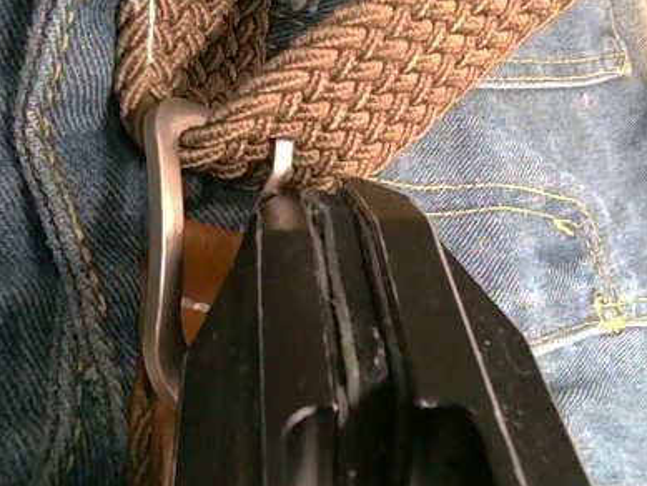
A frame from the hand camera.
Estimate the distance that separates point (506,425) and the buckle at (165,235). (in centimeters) 5.1 cm.
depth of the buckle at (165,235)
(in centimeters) 8.9 cm.
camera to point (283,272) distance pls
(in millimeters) 70 mm.
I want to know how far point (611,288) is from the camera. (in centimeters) 17.3 cm.
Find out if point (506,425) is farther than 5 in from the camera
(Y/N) N.
